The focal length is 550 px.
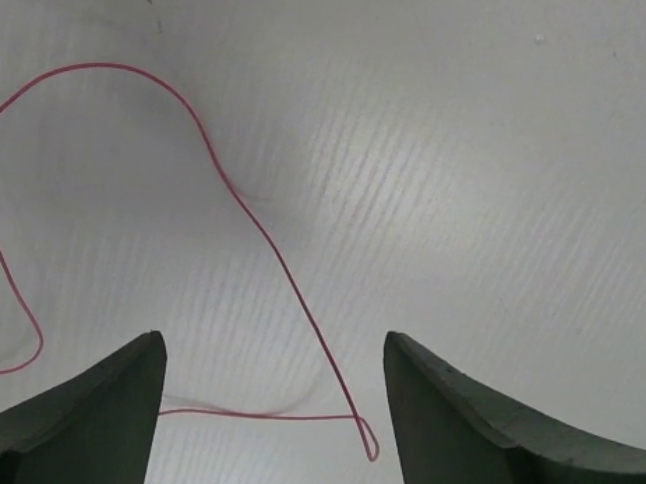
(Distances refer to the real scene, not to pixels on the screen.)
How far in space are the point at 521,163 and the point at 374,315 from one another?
0.257ft

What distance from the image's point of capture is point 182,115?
0.606 feet

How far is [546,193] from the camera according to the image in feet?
0.706

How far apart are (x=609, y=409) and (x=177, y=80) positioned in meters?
0.228

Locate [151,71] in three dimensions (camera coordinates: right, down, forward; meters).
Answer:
(-0.057, -0.056, 0.180)

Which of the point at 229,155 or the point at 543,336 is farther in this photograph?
the point at 543,336

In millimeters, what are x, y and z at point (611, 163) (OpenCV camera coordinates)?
(108, -29, 217)

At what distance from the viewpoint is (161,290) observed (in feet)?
0.655

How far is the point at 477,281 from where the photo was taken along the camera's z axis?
0.723 feet

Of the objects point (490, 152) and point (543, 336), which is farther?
point (543, 336)

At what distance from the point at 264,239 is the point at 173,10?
0.081 meters

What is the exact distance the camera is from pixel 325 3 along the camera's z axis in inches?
7.24

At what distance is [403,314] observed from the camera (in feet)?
0.718

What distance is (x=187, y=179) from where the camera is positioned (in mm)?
191

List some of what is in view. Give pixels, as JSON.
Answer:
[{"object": "single pink wire strand", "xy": [249, 211]}]

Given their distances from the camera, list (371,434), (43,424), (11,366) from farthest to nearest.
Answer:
1. (371,434)
2. (11,366)
3. (43,424)

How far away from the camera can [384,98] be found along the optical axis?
195 mm

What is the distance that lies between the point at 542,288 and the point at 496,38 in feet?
0.319
